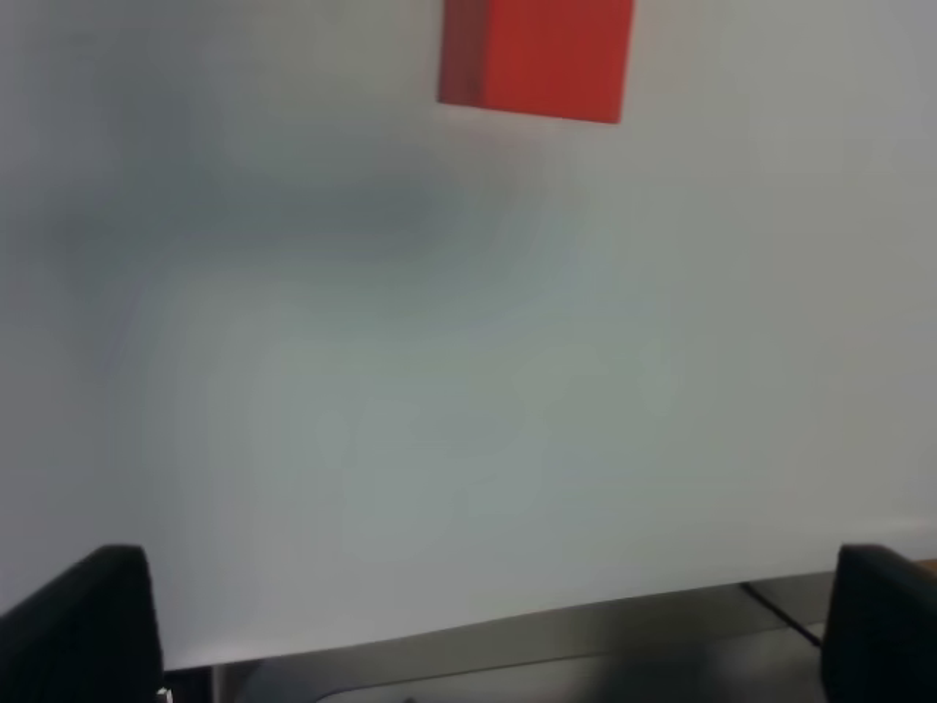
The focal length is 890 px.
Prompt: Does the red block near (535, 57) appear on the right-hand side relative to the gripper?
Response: yes

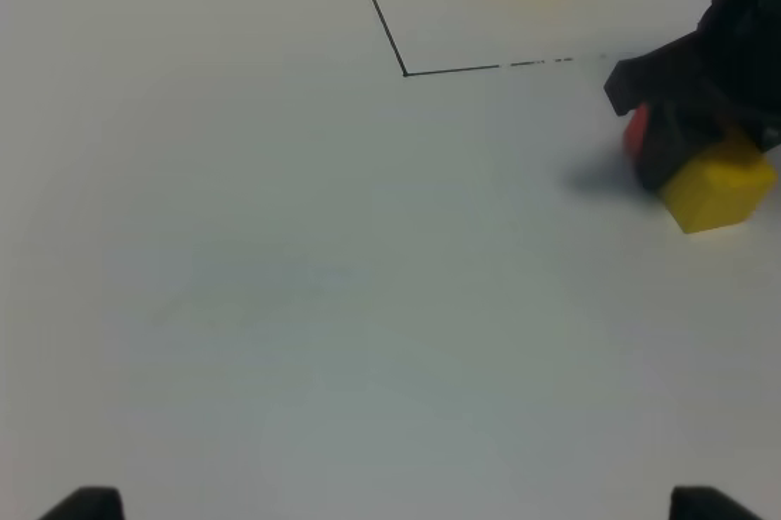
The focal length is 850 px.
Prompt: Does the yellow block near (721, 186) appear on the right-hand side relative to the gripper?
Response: yes

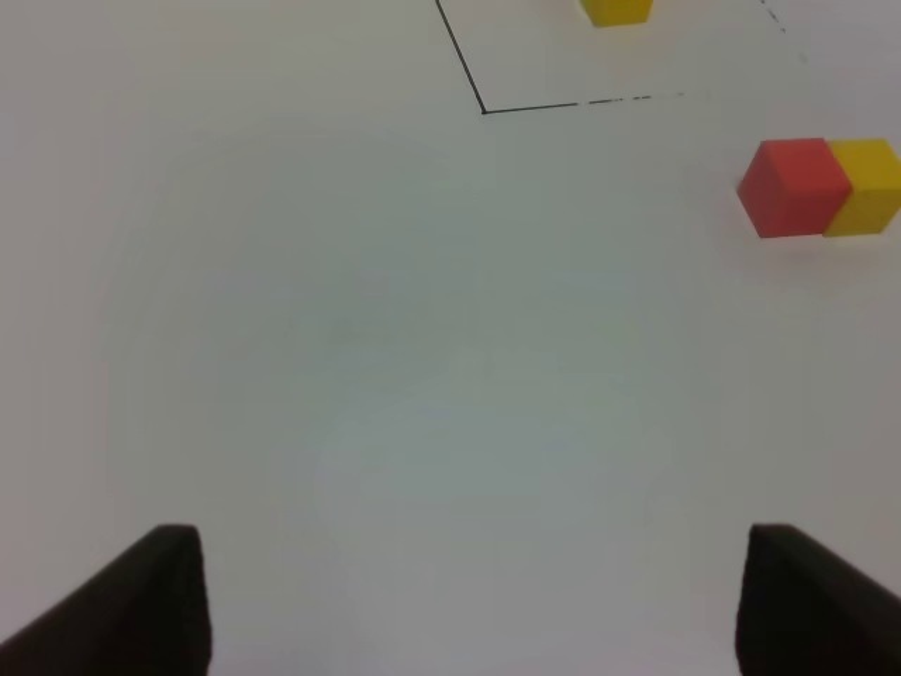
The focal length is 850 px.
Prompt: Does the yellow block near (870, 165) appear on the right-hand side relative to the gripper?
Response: yes

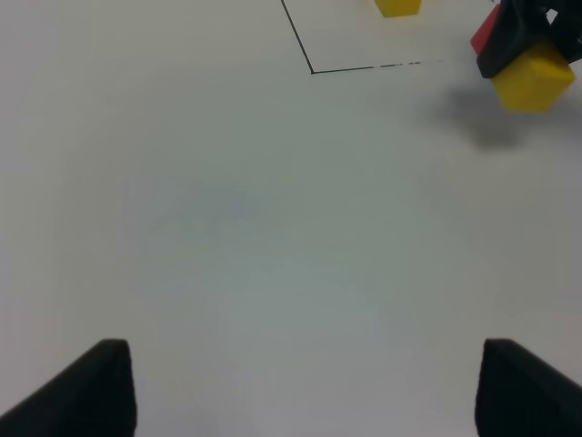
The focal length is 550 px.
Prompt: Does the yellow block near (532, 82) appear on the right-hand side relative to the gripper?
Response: yes

